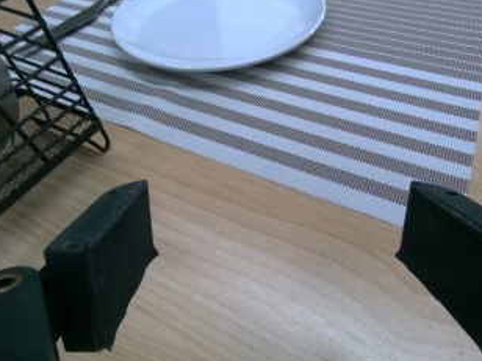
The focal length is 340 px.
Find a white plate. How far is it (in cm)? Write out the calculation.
Pixel: (185, 32)
Edges: (113, 32), (313, 32)
Apparent size = 313 − 113 = 200 px
Actual size ≈ 17.8 cm
Depth = focal length × actual size / apparent size = 340 × 17.8 / 200 = 30.3 cm
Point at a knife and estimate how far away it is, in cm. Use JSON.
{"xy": [66, 28], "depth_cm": 34.3}
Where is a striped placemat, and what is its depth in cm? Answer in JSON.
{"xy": [345, 121], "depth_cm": 23.9}
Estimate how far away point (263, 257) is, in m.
0.182
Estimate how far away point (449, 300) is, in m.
0.080
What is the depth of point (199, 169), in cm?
22.2
